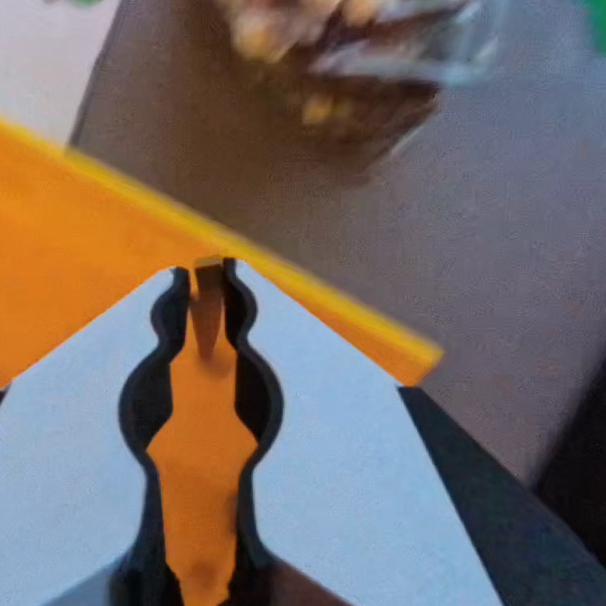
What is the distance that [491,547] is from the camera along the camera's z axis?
0.075 m

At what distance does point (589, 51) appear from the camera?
0.968ft

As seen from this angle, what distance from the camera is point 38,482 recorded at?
0.245 feet

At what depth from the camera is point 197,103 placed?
265 mm

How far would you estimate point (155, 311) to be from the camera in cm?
11.2

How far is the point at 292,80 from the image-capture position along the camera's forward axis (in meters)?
0.233

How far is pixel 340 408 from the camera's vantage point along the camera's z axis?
0.093 m
